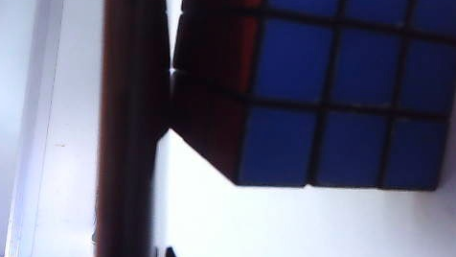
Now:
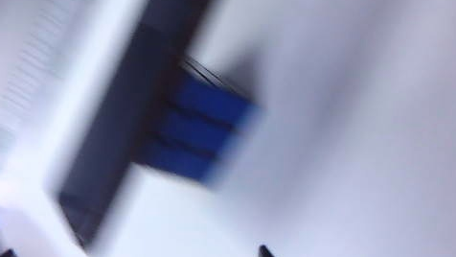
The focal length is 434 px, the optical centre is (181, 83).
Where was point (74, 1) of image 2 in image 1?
hidden
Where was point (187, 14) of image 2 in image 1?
out of view
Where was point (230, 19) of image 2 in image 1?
out of view
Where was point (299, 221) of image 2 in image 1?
out of view
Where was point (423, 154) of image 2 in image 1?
out of view
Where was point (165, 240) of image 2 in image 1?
out of view
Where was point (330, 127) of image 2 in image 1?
out of view
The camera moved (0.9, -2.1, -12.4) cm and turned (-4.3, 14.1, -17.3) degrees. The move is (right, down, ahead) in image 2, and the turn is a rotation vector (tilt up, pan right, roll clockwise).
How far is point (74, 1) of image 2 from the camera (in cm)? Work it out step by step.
Same point in image 1: hidden, so can't triangulate
Depth ~ 57.0 cm
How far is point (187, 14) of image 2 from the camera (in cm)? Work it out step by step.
Same point in image 1: out of view, so can't triangulate
Depth ~ 20.7 cm
